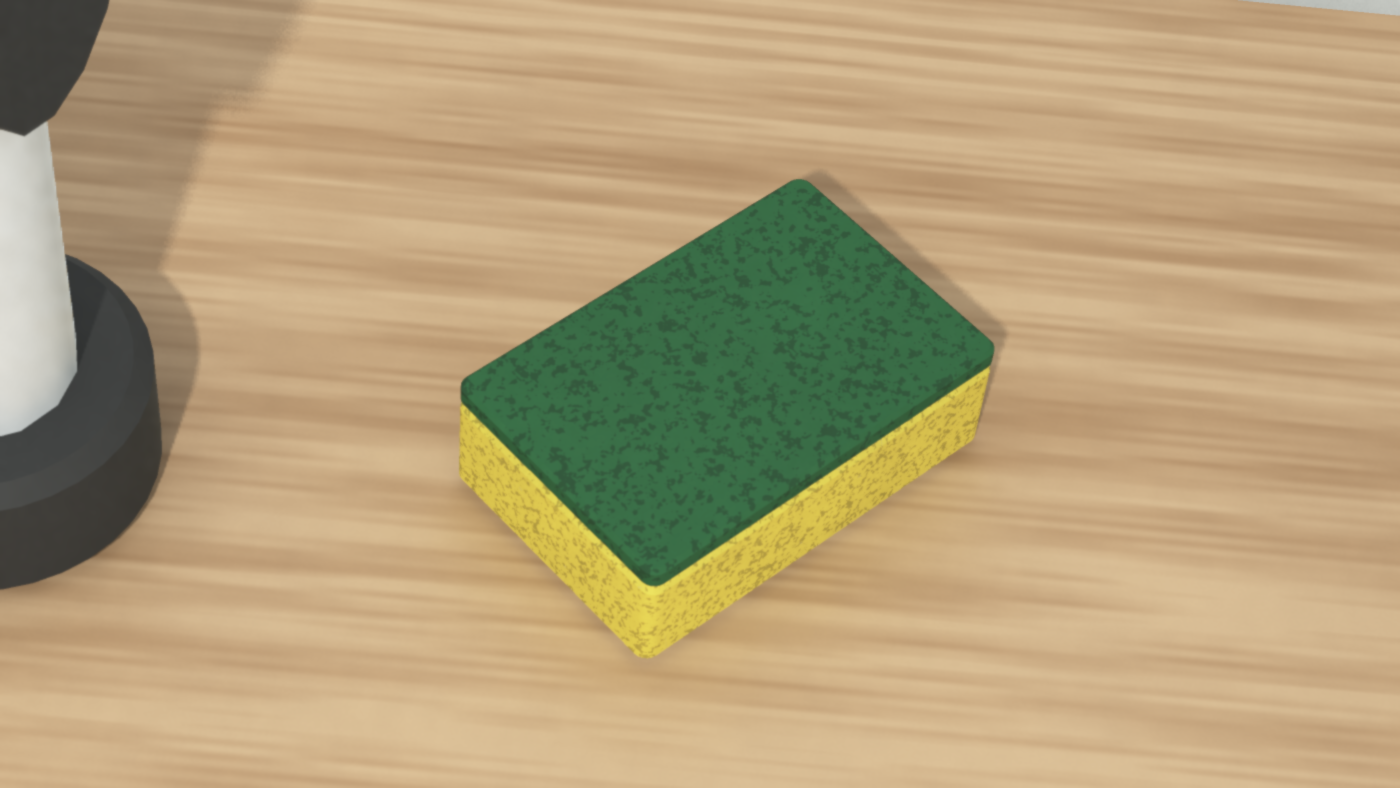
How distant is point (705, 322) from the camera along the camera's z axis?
2.187 feet

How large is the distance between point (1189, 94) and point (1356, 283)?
7.0 centimetres

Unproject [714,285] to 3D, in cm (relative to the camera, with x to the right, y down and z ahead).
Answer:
(0.3, -2.4, 67.3)

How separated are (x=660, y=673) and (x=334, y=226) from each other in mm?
145

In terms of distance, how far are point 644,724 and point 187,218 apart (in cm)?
17.4

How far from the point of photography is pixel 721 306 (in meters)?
0.67

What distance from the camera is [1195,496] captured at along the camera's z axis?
2.259 ft

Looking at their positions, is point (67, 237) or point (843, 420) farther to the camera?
point (67, 237)

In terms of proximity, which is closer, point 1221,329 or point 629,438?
point 629,438

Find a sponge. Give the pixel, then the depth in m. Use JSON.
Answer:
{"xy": [721, 414], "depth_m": 0.651}

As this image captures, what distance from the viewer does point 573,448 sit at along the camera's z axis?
0.64 m

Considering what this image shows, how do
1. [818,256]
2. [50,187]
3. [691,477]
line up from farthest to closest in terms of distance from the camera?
[818,256] → [691,477] → [50,187]

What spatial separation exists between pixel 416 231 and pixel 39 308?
0.424 feet

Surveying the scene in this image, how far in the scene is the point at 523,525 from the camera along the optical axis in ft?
2.17

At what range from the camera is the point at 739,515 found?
2.081 feet

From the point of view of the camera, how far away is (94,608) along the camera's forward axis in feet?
2.13

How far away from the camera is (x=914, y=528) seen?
0.68 meters

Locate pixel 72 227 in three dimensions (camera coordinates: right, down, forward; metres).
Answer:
(-0.147, -0.039, 0.714)
